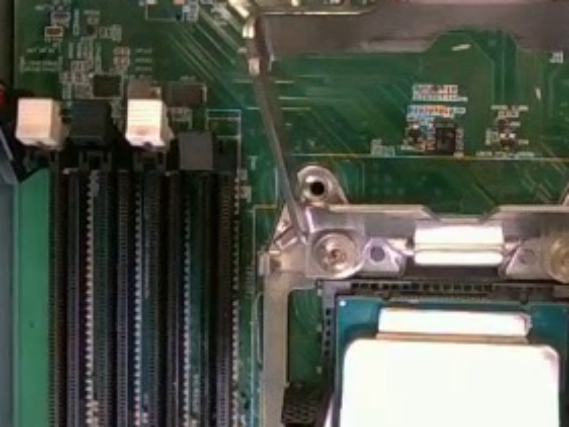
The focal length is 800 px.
### What's the distance to the point at (x=509, y=253) from the camera position?
It's roughly 152 mm from the lens.

### Does the point at (x=165, y=326) sit beyond the 91 mm mark from the camera? (Y/N)
Y

### how far is the open socket @ (x=448, y=292) from the point at (x=100, y=290) in real life
It comes to 70 mm.

### So how far is the point at (x=165, y=326) from the point at (x=464, y=302)?
Estimated: 60 mm.

### depth from camera for the point at (x=100, y=290)
Roughly 168 mm.

